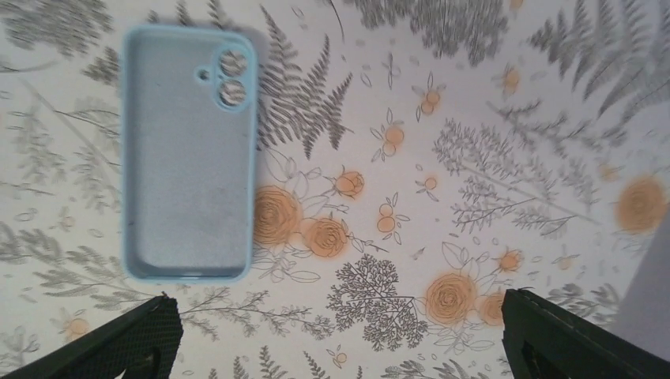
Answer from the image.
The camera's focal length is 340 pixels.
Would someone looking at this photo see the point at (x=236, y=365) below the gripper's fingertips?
Yes

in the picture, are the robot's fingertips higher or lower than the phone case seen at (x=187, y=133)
Lower

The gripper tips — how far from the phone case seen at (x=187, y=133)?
Approx. 0.163 m

